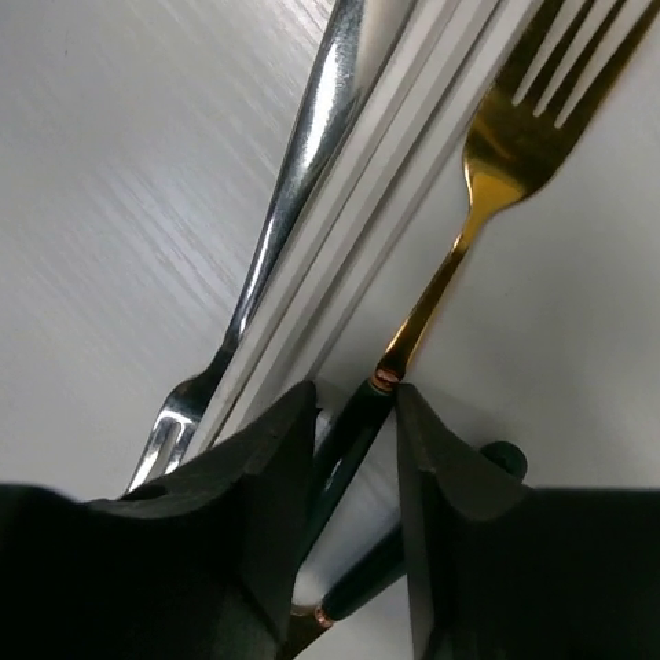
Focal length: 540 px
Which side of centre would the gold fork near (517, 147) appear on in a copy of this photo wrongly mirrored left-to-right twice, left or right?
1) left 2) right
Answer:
2
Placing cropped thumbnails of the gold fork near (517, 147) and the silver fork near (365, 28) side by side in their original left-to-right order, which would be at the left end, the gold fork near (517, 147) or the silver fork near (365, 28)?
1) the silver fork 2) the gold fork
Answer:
1
